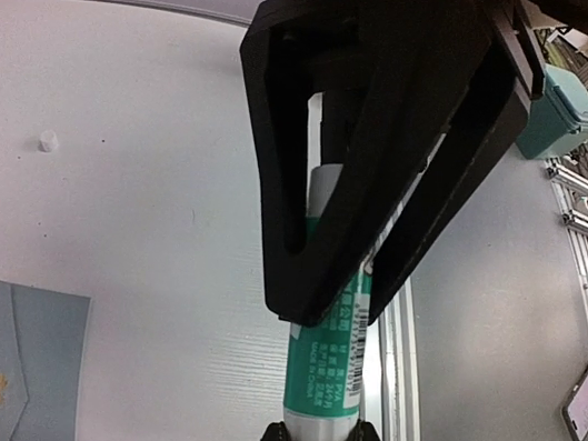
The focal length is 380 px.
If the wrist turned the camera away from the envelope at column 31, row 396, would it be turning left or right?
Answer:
Right.
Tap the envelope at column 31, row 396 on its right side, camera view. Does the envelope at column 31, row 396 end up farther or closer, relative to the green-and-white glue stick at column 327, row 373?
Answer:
Farther.
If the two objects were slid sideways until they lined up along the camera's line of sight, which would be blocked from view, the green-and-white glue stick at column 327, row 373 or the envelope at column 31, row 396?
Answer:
The envelope.
